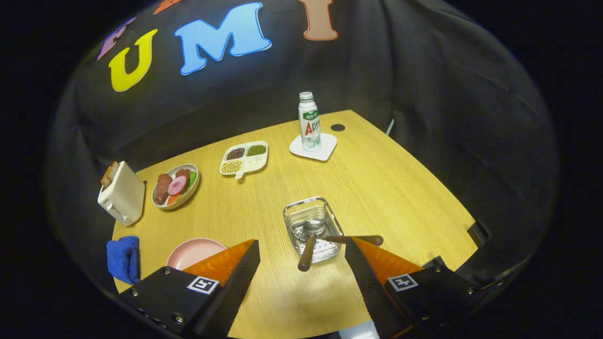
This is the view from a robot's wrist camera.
What distance separates the spot at [347, 79] from the camera? I need it in mm. A rough figure will do.
Answer:
668
What distance separates the wood-grain table at [385, 183] from the camera? I need it in mm. A rough figure will do.
Answer:
400
What distance separates the spot at [249, 48] from the camera? I need it in mm. A rough figure will do.
Answer:
479
What distance separates the spot at [425, 257] from the camera? I need it in mm. A rough figure will do.
Answer:
230
What distance separates the spot at [447, 175] from the camera? I need it in mm. A rough figure will do.
Answer:
458
What distance separates the spot at [292, 117] from the camera? I need it in mm. A rough figure will do.
Answer:
744
Distance between the spot at [347, 79] and the spot at [368, 275] please
I need it in mm. A rough figure will do.
Answer:
813
